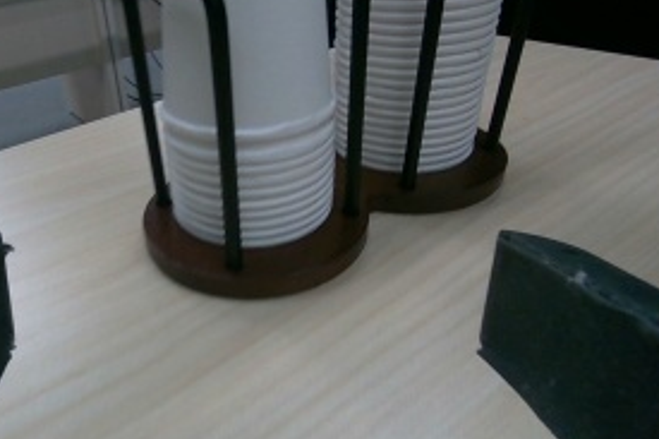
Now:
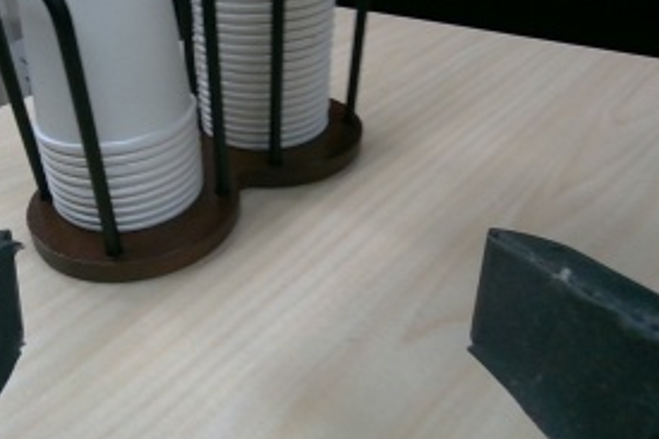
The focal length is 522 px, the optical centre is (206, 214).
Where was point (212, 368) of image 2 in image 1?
[341, 405]
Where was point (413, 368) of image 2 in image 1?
hidden
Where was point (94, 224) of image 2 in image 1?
[217, 237]
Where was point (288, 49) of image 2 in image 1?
[440, 64]
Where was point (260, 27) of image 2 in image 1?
[410, 39]
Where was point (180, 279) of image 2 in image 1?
[303, 302]
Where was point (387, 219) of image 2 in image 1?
hidden
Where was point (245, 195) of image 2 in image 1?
[373, 219]
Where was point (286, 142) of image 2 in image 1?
[423, 167]
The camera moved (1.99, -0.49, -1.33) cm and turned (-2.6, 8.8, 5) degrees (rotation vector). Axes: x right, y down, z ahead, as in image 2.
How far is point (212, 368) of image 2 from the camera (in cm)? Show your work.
Match in image 1: (341, 405)
Lens distortion: small
With the camera's turn undone = (341, 405) rotated by (2.6, -8.8, -5) degrees = (271, 365)
Disparity in x = 271 - 212 = 59 px
Pixels from centre = 271 - 206 = 65 px
Depth = (focal length * move right - pixels from centre * move ahead) / disparity = (522 * 1.99 - 65 * (-1.33)) / 59 = (1038.78 - (-86.45)) / 59 = 1125.23 / 59 = 19.1 cm
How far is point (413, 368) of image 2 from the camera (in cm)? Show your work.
Match in image 1: hidden, so can't triangulate
Depth by eye: about 18.2 cm
